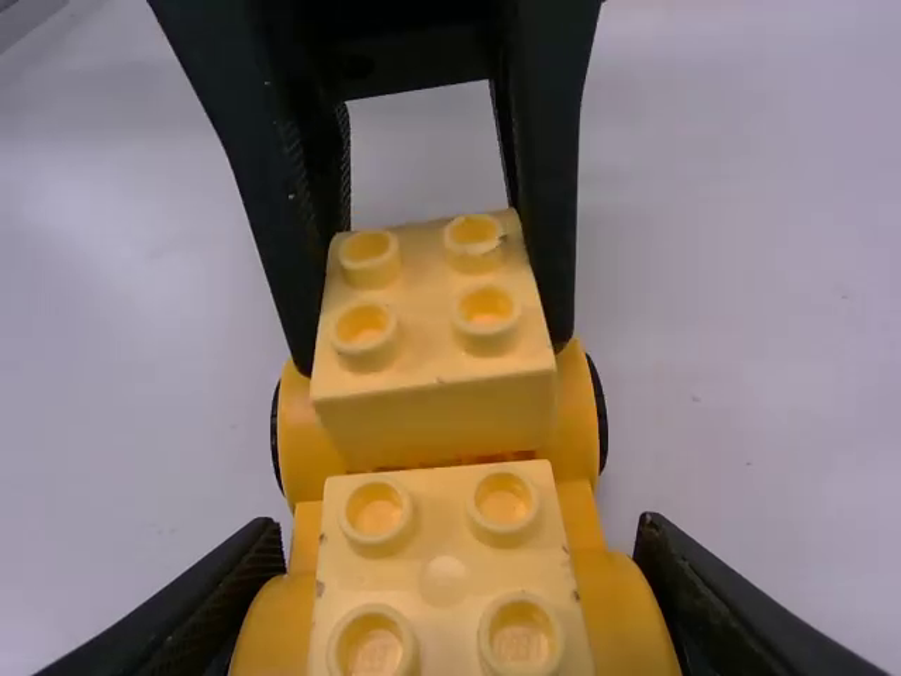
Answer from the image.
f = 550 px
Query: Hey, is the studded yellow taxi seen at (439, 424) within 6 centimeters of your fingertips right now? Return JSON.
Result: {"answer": true}
